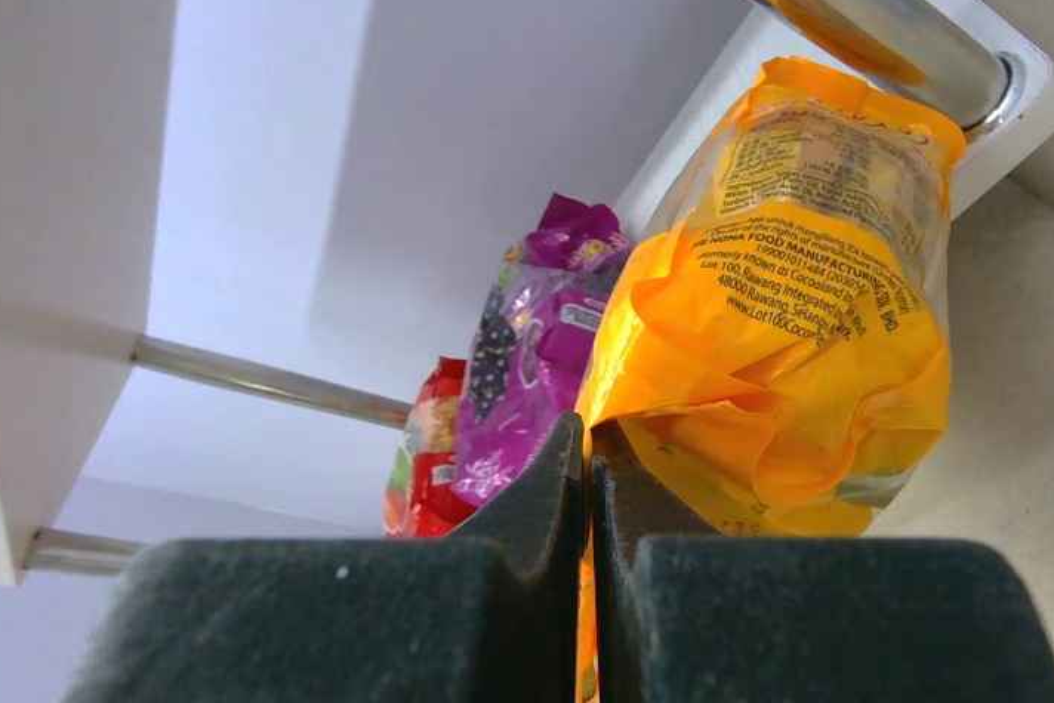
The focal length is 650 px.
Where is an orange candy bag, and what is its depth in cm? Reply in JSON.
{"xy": [783, 333], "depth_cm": 11.3}
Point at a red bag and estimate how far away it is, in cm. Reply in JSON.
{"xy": [421, 466], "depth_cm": 40.4}
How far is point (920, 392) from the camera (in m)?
0.12
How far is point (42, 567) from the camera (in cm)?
37.8
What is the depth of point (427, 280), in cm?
59.8
